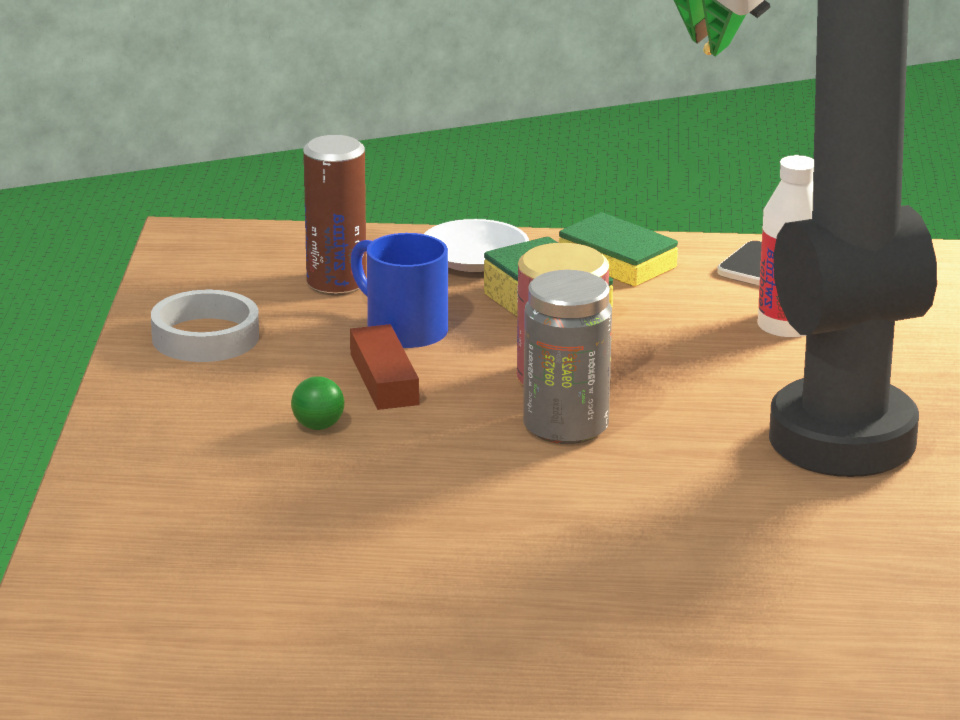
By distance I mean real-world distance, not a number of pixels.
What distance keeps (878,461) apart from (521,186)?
107.44 inches

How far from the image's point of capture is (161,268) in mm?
2601

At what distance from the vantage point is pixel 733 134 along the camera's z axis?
5.163m

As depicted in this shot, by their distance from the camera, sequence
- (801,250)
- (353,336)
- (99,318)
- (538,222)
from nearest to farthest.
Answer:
(801,250) → (353,336) → (99,318) → (538,222)

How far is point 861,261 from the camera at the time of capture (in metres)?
2.198

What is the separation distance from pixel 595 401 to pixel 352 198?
34.4 centimetres

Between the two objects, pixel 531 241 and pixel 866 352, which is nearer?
pixel 866 352

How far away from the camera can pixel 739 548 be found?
2.165 meters

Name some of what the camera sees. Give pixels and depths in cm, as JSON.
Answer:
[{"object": "mug", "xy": [405, 285], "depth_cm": 243.4}, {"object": "can", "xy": [333, 211], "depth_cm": 251.2}]

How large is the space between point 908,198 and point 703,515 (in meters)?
2.789

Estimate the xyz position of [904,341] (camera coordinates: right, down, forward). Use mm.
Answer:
(363, -16, 2477)

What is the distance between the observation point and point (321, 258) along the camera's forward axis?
2535mm

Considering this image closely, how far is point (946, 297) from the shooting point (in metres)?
2.555

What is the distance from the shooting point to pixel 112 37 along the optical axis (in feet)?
16.014

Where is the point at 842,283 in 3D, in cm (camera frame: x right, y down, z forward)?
(27.4, -5.8, 219.3)

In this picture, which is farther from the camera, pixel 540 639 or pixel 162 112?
pixel 162 112

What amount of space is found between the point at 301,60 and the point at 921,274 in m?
2.918

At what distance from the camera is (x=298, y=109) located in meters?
5.061
